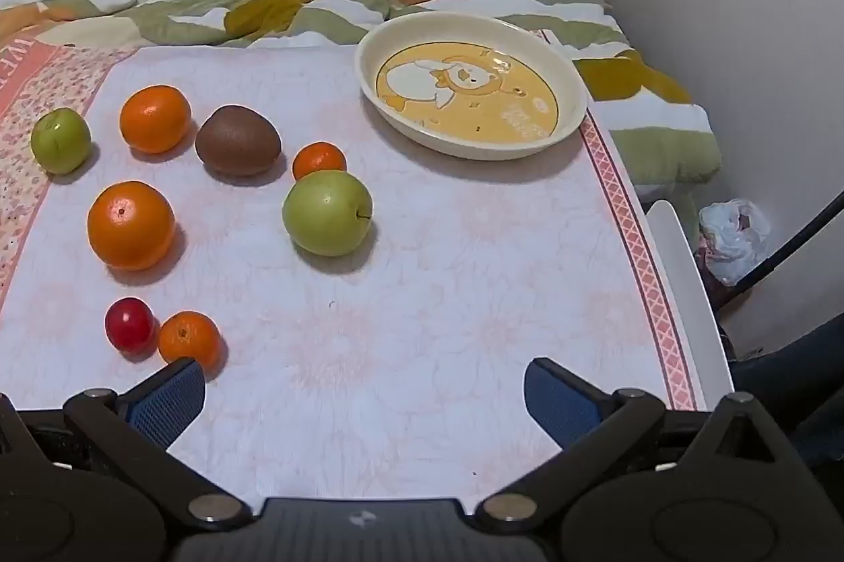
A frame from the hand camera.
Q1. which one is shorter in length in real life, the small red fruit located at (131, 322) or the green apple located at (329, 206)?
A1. The small red fruit.

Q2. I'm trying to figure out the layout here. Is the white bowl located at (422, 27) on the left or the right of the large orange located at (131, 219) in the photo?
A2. Right.

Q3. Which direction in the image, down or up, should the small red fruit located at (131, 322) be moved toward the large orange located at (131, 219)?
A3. Up.

